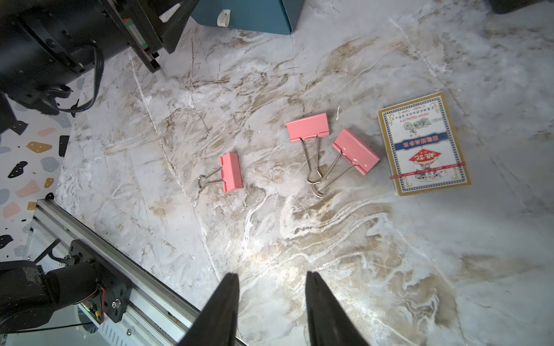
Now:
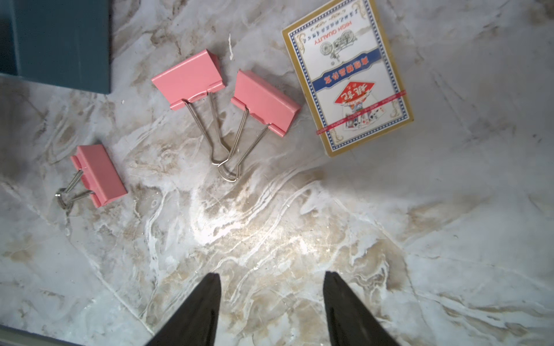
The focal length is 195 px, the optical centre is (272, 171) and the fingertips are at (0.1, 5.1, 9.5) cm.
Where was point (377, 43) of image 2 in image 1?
[446, 128]
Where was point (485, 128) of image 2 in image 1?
[539, 205]
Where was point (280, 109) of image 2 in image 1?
[367, 156]
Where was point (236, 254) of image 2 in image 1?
[307, 252]
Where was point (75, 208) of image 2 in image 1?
[206, 189]
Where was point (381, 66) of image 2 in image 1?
[447, 143]
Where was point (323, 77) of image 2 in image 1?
[402, 143]
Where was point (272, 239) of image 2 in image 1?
[339, 248]
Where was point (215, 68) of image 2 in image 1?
[327, 123]
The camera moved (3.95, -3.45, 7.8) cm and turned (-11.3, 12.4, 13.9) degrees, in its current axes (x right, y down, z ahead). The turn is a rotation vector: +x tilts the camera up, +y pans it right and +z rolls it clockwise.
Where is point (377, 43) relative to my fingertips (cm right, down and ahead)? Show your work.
Same point in image 1: (446, 128)
Lens distortion: small, but non-square pixels can throw off triangulation
Depth ≈ 12.4 cm
Right of the camera ≈ 6.7 cm
Down from the camera ≈ -7.7 cm
Offset = (right, down, depth) - fingertips = (6.7, -7.7, 12.4) - (0.1, 5.1, 9.5) = (6.6, -12.8, 2.9) cm
Would the fingertips close on that exact spot? no
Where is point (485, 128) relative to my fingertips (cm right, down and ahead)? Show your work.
Same point in image 1: (539, 205)
Lens distortion: small
Without the rotation = (539, 205) rotated by (11.3, -12.4, -13.9) degrees = (443, 116)
Parallax in x = 443 - 485 = -42 px
Pixels from centre = 443 - 272 = 171 px
Depth = (focal length × move right - pixels from centre × move ahead) / parallax = (195 × 3.95 - 171 × 7.8) / (-42) = (770.25 - 1333.8) / (-42) = -563.55 / (-42) = 13.4 cm
Right of the camera ≈ 14.7 cm
Down from the camera ≈ -2.8 cm
Offset = (right, down, depth) - fingertips = (14.7, -2.8, 13.4) - (0.1, 5.1, 9.5) = (14.6, -7.9, 3.9) cm
Would the fingertips close on that exact spot? no
